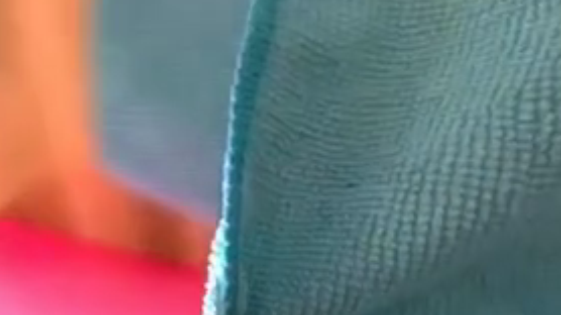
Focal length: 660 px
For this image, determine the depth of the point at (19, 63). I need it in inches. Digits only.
8
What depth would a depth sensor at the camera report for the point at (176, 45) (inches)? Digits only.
7
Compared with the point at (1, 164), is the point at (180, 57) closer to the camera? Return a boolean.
True
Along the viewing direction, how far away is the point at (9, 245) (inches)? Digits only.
8
